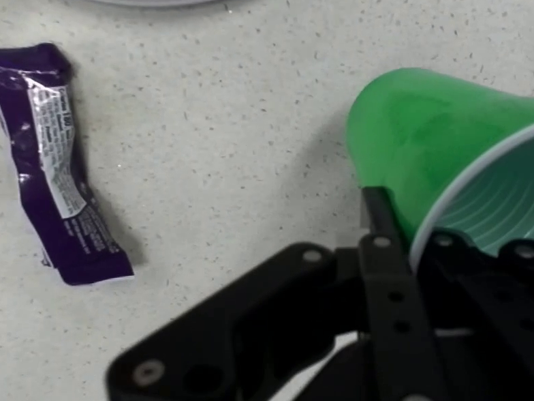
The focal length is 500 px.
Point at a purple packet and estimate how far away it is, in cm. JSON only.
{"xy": [22, 72], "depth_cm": 24.8}
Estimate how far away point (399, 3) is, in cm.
27.6
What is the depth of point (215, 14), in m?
0.27
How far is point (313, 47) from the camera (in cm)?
28.0
